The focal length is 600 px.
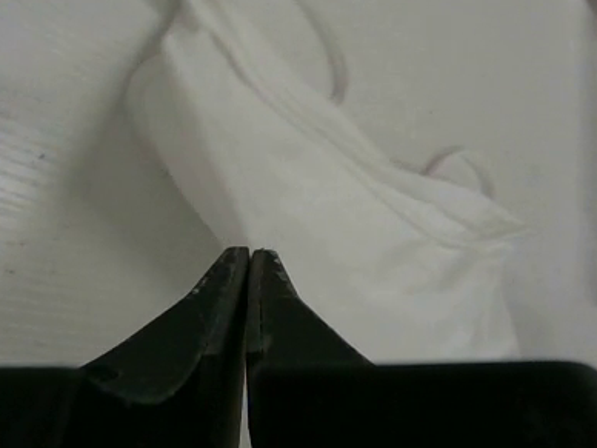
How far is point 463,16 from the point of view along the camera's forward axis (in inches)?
17.89

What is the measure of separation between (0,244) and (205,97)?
0.321 ft

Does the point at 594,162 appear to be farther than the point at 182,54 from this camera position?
Yes

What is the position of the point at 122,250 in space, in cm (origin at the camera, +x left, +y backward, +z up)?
(7.0, -23.4, -1.0)

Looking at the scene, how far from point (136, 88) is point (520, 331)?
378mm

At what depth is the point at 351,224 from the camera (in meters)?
0.322

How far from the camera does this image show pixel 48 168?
214 millimetres

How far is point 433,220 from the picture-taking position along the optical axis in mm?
386

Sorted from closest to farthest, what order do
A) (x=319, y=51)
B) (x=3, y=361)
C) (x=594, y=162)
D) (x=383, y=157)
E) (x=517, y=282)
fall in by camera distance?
(x=3, y=361) < (x=319, y=51) < (x=383, y=157) < (x=517, y=282) < (x=594, y=162)

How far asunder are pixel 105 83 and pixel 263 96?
7.5cm

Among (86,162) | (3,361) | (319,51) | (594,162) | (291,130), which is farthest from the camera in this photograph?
(594,162)

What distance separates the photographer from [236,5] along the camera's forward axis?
0.280 m

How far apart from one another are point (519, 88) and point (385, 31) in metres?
0.197

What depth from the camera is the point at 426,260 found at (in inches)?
15.00

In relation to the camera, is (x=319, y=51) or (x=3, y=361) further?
(x=319, y=51)

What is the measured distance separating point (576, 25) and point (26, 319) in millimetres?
632

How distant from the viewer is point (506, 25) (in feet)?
1.674

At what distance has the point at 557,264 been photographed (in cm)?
55.6

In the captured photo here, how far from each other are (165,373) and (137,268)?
6.74 inches

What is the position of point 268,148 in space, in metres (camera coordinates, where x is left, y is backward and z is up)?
(0.014, -0.271, 0.034)

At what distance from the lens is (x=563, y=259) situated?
0.570m

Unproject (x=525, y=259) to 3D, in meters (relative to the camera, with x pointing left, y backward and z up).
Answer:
(-0.187, -0.505, -0.029)

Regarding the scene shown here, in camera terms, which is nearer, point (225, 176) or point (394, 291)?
point (225, 176)
